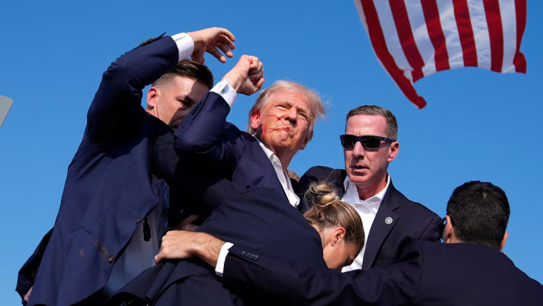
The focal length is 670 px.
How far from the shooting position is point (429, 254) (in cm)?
371

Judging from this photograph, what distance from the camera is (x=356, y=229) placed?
15.1 ft

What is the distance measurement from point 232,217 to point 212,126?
884 millimetres

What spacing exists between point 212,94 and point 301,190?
1856 millimetres

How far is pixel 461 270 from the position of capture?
364cm

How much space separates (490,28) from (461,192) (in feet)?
9.77

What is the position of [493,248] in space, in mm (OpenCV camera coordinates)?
(1290, 553, 3912)

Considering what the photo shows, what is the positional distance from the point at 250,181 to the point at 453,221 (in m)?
1.45

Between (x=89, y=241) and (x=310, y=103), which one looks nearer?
(x=89, y=241)

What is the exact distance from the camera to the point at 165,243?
3719mm

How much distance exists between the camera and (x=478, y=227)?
157 inches

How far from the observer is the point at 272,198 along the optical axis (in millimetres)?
3729

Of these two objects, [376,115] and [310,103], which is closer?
[310,103]

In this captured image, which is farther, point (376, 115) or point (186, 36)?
point (376, 115)

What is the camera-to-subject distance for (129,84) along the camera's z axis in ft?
13.8

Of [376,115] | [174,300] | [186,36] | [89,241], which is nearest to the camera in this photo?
[174,300]

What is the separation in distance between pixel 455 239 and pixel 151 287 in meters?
1.85

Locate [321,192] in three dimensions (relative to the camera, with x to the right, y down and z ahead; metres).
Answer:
(0.38, 0.30, 5.18)

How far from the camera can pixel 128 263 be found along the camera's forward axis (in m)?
4.34

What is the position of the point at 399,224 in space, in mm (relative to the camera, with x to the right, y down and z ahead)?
(1133, 634, 5973)

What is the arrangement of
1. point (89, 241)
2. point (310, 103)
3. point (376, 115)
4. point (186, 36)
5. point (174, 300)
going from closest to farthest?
point (174, 300)
point (89, 241)
point (186, 36)
point (310, 103)
point (376, 115)

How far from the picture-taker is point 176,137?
430cm

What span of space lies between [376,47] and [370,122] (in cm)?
85
